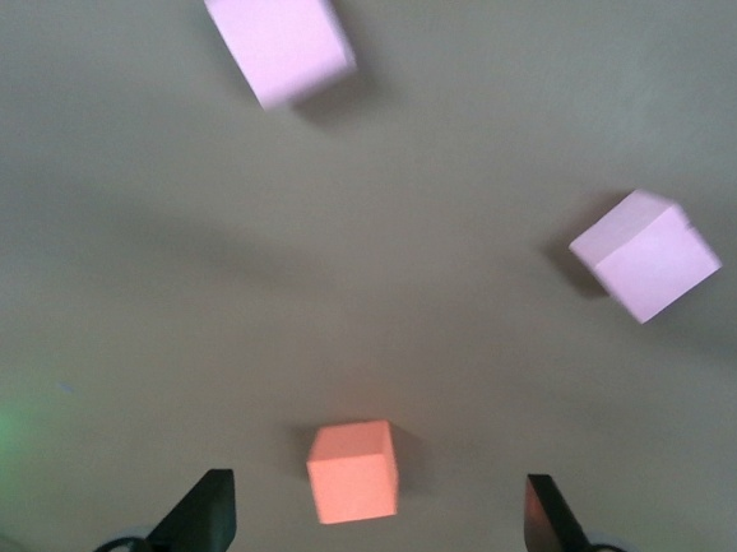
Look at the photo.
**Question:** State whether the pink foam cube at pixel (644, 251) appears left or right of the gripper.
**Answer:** right

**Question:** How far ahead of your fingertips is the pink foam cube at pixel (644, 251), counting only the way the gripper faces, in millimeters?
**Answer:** 179

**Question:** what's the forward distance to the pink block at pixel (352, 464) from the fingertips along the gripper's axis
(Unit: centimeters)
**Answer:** 22.9

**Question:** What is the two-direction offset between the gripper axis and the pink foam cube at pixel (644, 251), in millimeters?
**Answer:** right by 168 / up by 88

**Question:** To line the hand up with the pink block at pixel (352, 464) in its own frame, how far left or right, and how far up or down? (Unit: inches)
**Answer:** left by 1.5 / down by 3.2

